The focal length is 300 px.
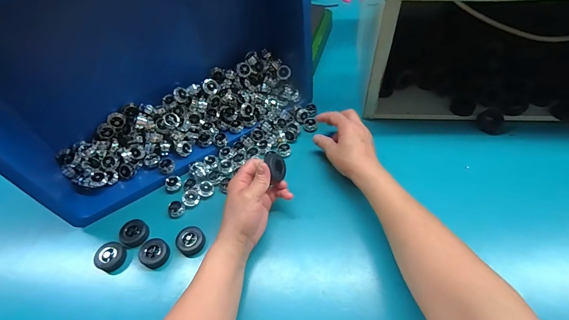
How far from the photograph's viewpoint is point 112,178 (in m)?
0.469

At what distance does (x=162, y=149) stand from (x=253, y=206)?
8.55 inches

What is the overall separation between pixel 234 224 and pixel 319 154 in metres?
0.204

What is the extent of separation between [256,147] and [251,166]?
107 millimetres

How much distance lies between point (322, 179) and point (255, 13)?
32.1 cm

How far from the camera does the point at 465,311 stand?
25.9 centimetres

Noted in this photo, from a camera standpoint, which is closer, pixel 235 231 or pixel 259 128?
pixel 235 231

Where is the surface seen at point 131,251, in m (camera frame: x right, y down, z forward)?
(-0.219, 0.131, 0.423)

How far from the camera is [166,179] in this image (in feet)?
1.547

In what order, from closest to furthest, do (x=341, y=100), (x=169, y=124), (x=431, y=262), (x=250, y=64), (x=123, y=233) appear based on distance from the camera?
(x=431, y=262) < (x=123, y=233) < (x=169, y=124) < (x=250, y=64) < (x=341, y=100)

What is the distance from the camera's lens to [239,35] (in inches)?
21.66

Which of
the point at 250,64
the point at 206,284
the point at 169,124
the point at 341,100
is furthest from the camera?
the point at 341,100

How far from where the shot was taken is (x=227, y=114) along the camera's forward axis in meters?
0.518

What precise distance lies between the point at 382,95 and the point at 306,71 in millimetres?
169

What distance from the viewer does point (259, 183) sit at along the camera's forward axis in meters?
0.388

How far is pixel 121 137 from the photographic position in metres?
0.488

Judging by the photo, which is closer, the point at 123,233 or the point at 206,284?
the point at 206,284

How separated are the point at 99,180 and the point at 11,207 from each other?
743mm

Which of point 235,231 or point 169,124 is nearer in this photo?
point 235,231

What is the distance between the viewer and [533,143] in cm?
52.6

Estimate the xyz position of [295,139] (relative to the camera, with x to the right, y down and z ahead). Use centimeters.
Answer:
(2.0, -3.6, 52.4)

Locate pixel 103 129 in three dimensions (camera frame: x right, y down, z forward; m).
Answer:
(-0.288, -0.049, 0.468)

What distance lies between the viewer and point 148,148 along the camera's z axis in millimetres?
482
